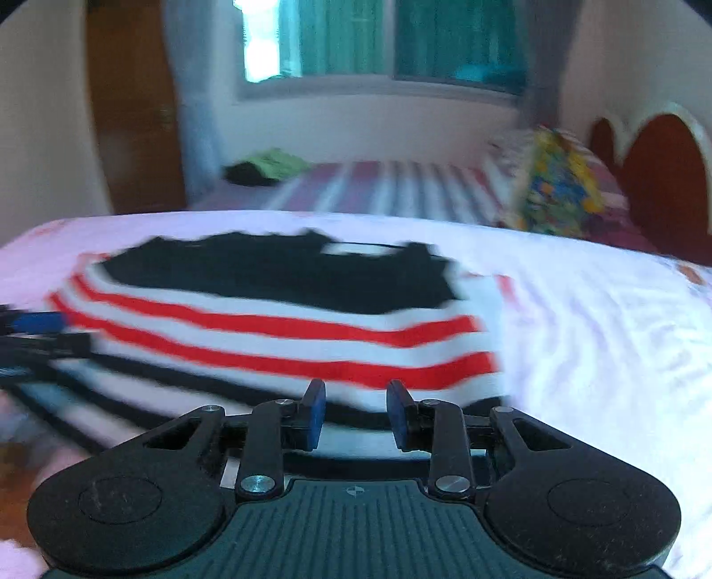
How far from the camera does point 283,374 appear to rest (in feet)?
0.658

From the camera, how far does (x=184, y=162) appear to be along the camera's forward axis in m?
1.469

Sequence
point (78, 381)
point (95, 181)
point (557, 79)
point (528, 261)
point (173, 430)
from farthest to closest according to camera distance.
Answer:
1. point (95, 181)
2. point (557, 79)
3. point (528, 261)
4. point (78, 381)
5. point (173, 430)

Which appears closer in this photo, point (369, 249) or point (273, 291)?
point (273, 291)

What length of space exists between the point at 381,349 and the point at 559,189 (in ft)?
3.654

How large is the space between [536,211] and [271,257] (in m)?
1.058

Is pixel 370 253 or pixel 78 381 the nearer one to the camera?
pixel 78 381

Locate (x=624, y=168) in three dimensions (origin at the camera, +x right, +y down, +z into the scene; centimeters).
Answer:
(121.1, -62.9, 102.0)

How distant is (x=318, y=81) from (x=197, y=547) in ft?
6.000

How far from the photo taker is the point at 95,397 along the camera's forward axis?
18.5 cm

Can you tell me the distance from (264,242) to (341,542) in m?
0.326

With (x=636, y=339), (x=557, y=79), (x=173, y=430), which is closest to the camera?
(x=173, y=430)

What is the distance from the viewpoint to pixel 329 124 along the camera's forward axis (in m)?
1.527

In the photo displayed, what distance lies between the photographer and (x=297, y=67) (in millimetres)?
1389

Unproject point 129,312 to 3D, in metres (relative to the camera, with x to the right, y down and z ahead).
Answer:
(-0.206, 0.004, 0.249)

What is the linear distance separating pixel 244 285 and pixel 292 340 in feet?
0.289

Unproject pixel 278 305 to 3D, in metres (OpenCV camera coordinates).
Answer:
(-0.060, -0.002, 0.250)

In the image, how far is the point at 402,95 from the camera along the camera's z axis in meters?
1.417

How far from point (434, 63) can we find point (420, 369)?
175.4 cm

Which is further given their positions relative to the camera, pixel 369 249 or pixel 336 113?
pixel 336 113

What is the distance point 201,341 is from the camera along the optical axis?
22.2 centimetres

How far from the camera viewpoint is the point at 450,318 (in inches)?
8.86

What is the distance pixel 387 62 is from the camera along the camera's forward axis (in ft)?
4.402
